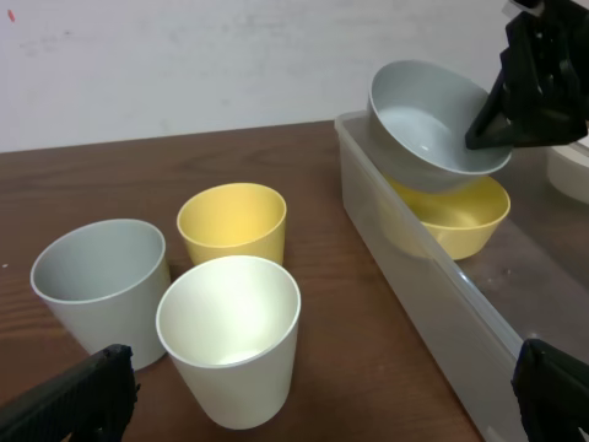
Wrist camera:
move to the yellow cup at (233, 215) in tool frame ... 2.6 inches to the left, then 2.5 inches down, then 8.5 inches forward
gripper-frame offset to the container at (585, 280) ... 9.1 inches to the right, then 4.8 inches down, then 8.4 inches forward
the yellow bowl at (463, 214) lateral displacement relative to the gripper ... 5.5 inches to the right
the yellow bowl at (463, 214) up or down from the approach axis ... down
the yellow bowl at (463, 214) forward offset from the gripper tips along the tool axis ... 10.8 inches
